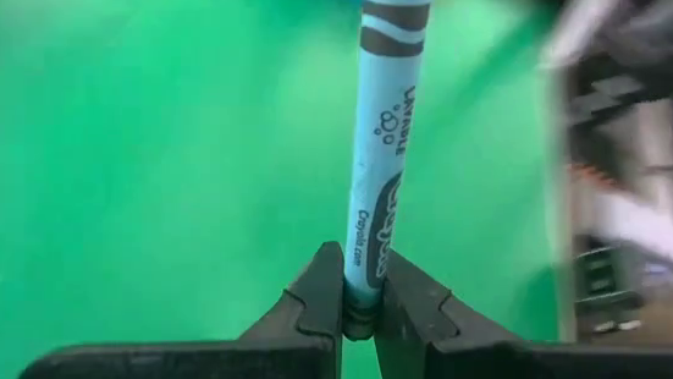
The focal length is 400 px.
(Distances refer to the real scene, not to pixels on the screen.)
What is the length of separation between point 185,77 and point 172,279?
0.15 meters

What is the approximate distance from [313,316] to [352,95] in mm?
317

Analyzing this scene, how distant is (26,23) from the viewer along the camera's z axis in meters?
0.26

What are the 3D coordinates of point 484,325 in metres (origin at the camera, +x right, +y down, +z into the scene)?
(0.024, 0.022, 0.064)

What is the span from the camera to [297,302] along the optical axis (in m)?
0.07

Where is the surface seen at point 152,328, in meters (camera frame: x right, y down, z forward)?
(-0.101, 0.076, 0.211)

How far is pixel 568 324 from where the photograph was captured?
34.0cm

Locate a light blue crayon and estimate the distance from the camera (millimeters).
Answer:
(381, 152), 69 millimeters

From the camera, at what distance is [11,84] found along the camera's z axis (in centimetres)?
23.9

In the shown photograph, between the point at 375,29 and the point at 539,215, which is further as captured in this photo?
the point at 539,215

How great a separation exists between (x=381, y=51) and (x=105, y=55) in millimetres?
287

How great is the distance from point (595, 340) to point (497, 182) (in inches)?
6.14

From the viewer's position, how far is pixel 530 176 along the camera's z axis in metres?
0.42

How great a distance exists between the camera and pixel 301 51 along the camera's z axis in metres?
0.36

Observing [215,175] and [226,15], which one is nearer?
[215,175]

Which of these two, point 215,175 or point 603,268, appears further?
point 603,268

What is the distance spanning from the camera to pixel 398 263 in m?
0.09

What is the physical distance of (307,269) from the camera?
87mm
